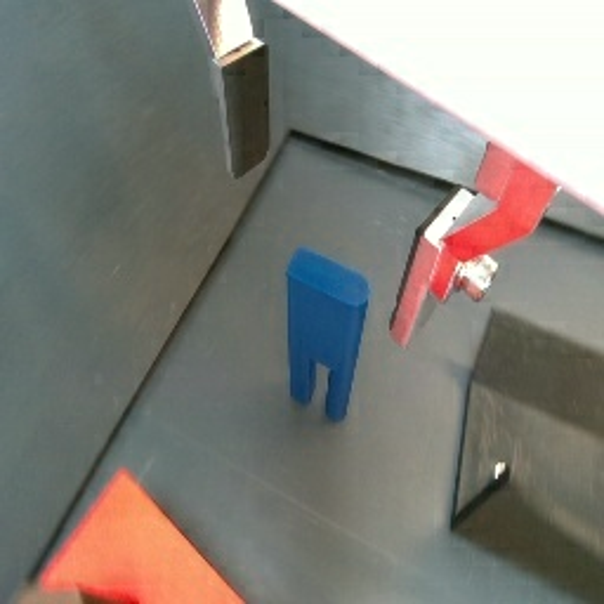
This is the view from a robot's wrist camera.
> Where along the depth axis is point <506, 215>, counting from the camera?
That's 88 mm.
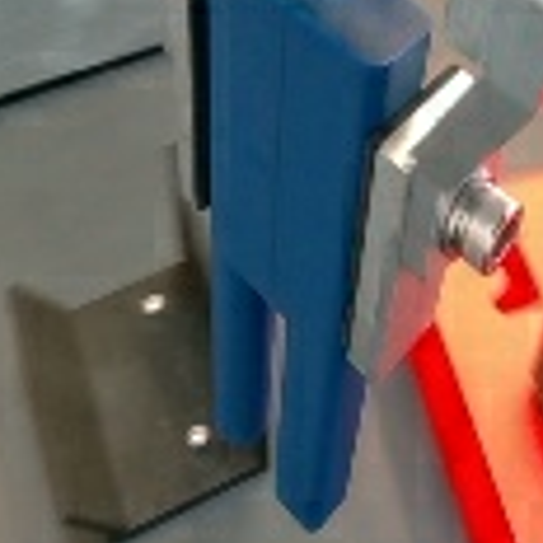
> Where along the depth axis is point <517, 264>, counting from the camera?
That's 384 mm.
